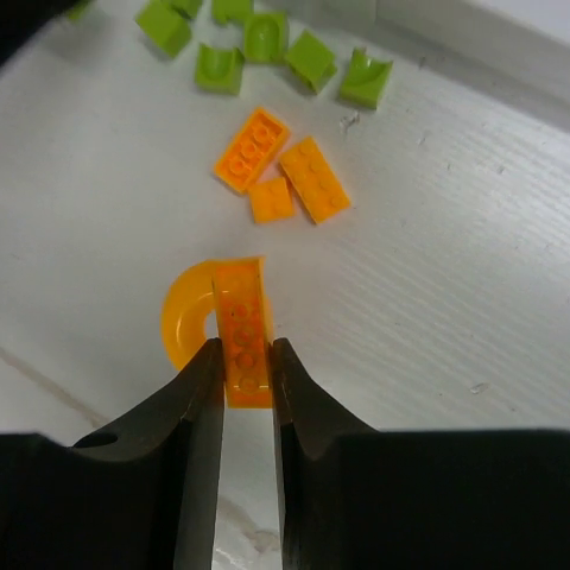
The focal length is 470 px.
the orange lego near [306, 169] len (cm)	3.1
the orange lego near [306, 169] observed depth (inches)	7.3
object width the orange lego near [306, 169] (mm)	15
